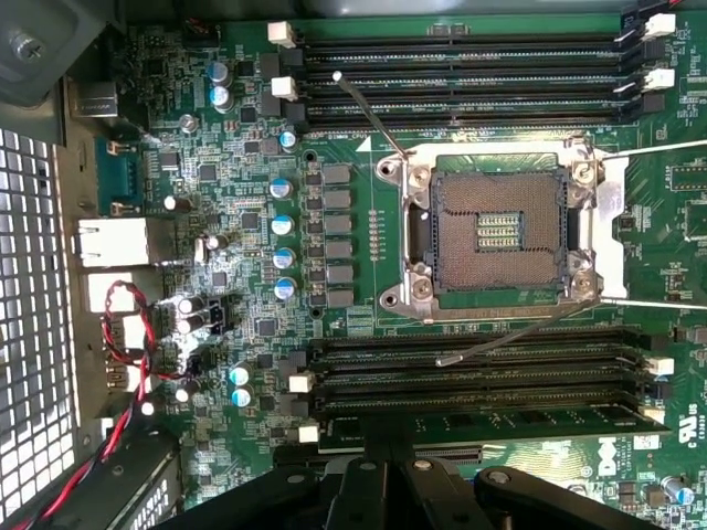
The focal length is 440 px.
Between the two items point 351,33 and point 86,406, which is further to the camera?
point 351,33

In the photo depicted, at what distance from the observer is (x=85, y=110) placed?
15.6 cm

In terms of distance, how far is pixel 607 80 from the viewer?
181 mm

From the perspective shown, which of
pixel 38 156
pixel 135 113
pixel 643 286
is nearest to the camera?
pixel 38 156

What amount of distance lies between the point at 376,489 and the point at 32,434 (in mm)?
110

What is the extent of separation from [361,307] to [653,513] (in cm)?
16.6

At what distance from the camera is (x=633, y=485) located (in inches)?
7.75

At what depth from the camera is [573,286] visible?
186 millimetres

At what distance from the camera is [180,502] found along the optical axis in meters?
0.19

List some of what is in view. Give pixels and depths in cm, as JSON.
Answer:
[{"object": "ram", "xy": [520, 419], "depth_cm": 17.8}]

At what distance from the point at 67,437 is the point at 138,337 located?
4.1cm

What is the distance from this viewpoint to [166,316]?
0.19 m

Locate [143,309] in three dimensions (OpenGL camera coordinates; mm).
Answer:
(-81, -15, -168)

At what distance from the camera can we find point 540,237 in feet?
0.61

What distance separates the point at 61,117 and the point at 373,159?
11.6cm

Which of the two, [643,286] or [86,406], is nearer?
[86,406]

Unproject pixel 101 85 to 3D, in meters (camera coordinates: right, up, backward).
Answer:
(-0.091, 0.067, -0.156)

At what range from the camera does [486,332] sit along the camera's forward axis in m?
0.19
